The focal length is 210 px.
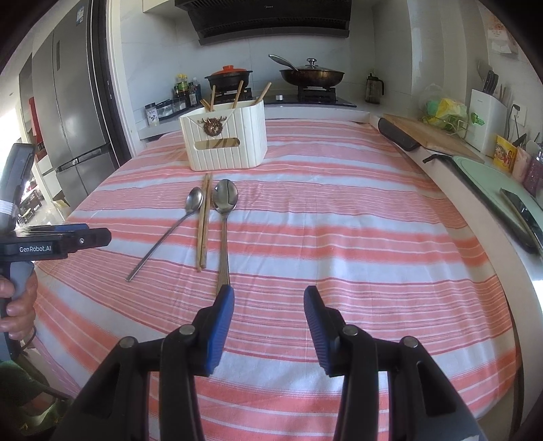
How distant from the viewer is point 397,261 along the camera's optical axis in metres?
0.20

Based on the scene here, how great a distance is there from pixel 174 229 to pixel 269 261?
0.485 feet

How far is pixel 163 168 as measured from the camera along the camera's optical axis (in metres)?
0.45

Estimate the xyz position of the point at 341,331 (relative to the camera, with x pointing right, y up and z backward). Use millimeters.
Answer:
(30, -40, -75)

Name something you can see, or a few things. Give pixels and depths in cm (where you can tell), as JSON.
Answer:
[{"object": "oval spoon", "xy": [225, 224], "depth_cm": 27.2}, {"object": "chopsticks", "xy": [204, 221], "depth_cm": 27.9}, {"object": "cutting board", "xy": [431, 136], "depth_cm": 36.5}, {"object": "fridge", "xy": [68, 119]}]

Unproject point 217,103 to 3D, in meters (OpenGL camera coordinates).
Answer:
(-0.254, 0.656, -0.872)

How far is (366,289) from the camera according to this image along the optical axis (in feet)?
0.60

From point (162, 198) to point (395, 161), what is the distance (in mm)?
508

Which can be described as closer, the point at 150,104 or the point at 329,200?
the point at 329,200

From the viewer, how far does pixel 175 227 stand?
0.910 ft

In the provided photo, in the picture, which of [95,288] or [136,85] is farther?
[136,85]

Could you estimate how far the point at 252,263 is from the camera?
8.76 inches

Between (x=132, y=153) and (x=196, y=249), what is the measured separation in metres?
0.87

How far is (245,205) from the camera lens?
304mm

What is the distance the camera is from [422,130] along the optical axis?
1.303 feet

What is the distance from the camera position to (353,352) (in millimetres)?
62

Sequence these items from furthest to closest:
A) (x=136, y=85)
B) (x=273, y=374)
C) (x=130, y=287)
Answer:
1. (x=136, y=85)
2. (x=130, y=287)
3. (x=273, y=374)

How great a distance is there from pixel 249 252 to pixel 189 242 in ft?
0.27
